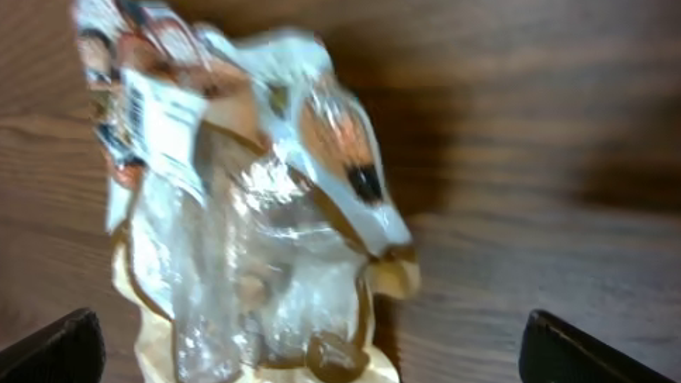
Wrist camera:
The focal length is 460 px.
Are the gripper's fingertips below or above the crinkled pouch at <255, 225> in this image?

below

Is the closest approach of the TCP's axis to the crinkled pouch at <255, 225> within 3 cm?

yes

